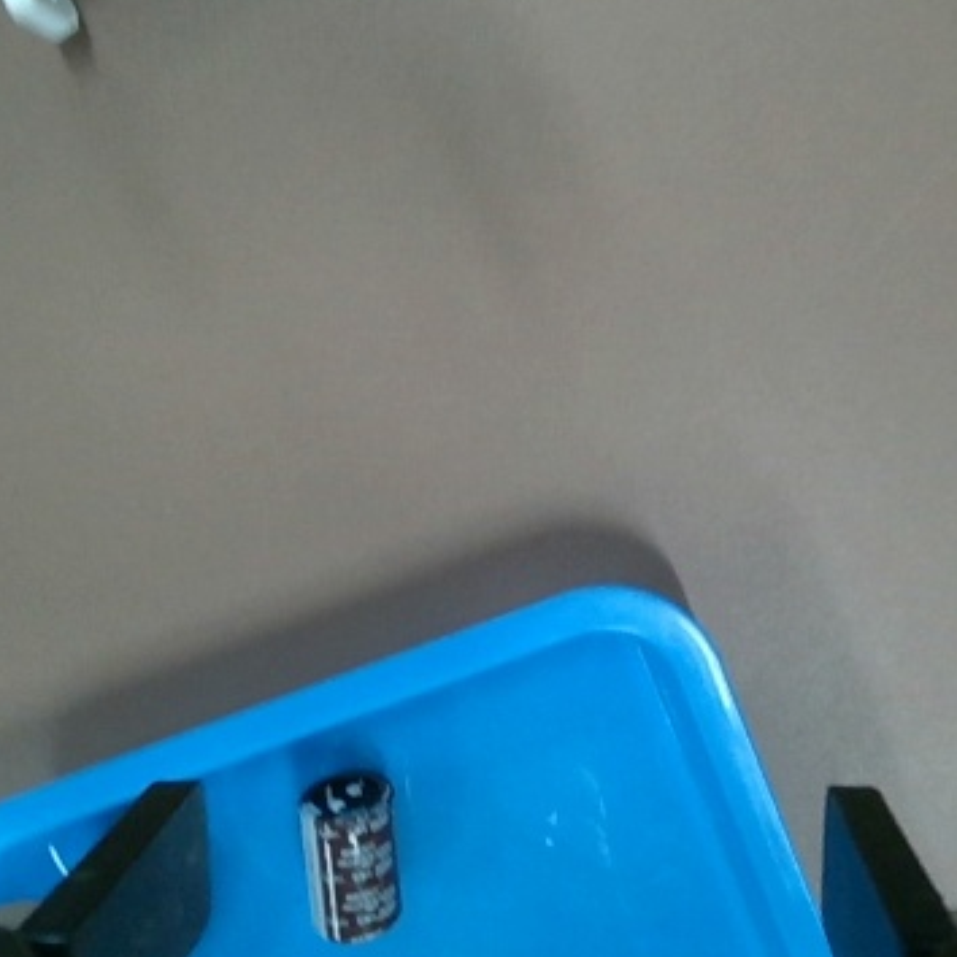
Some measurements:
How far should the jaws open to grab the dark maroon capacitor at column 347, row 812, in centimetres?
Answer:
roughly 2.7 cm
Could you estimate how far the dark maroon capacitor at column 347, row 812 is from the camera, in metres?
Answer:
roughly 0.327 m
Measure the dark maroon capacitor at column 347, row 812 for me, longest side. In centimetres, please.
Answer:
roughly 5.2 cm
